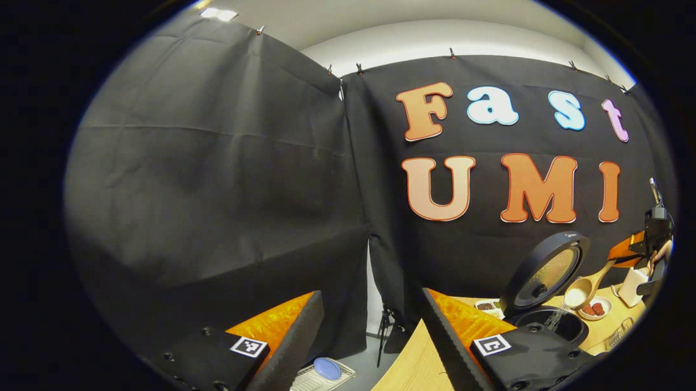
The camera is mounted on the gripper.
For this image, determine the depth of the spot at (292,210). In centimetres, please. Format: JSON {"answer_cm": 60.7}
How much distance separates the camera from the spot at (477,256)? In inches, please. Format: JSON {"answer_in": 28.2}
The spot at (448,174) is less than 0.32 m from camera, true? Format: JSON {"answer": false}
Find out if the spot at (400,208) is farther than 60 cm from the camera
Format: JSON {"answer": true}
